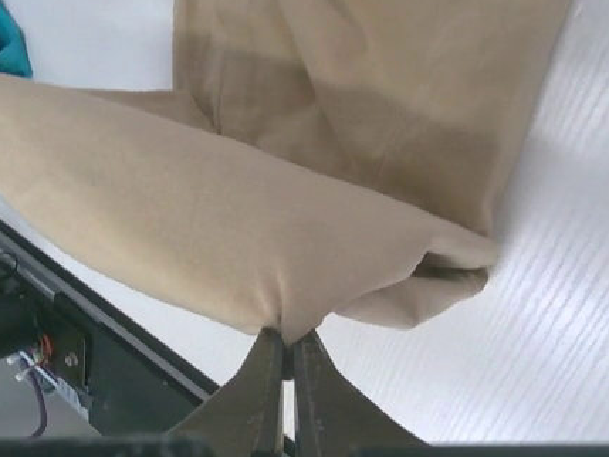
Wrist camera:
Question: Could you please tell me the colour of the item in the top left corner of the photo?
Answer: The item in the top left corner is teal.

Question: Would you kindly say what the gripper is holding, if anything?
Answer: The gripper is pinching a piece of tan fabric.

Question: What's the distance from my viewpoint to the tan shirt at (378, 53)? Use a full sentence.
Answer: The tan shirt at (378, 53) appears at a camera distance of 28.8 cm.

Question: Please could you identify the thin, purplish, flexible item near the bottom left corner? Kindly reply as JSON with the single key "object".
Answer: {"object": "cable"}

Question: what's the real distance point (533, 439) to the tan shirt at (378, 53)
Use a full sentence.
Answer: The Euclidean distance from point (533, 439) to the tan shirt at (378, 53) measures 21.7 cm.

